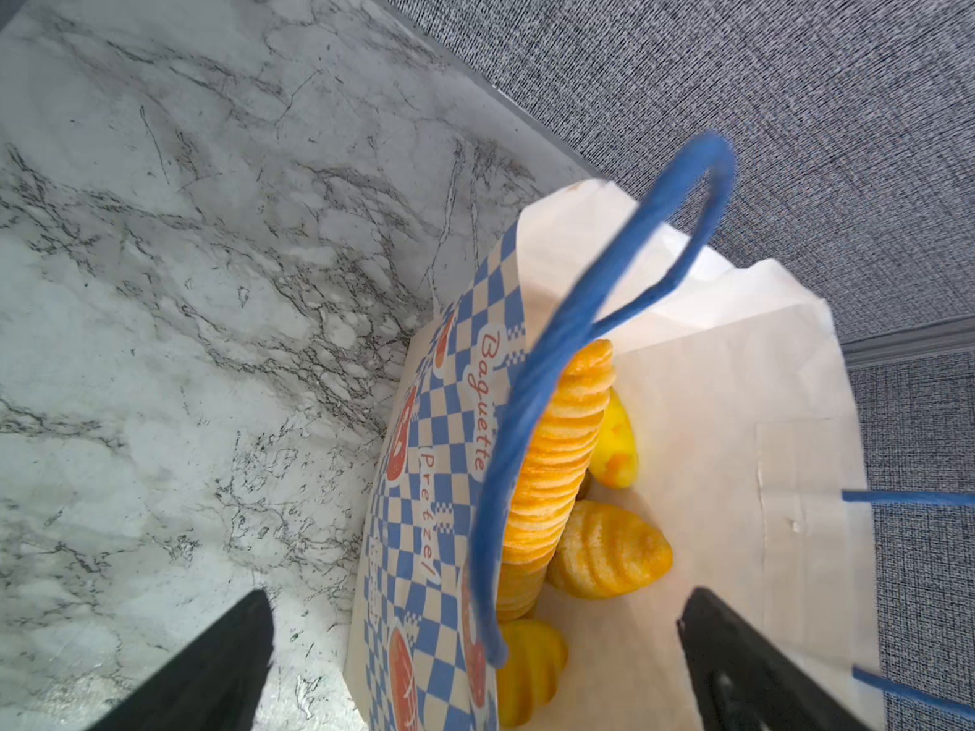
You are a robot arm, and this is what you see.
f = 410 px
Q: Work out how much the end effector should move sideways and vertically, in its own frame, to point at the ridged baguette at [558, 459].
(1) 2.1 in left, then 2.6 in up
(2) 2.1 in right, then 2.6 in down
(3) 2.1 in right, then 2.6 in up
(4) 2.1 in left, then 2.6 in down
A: (2) 2.1 in right, then 2.6 in down
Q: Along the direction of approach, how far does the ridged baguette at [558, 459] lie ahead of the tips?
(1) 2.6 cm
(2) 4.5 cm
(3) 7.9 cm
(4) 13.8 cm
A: (4) 13.8 cm
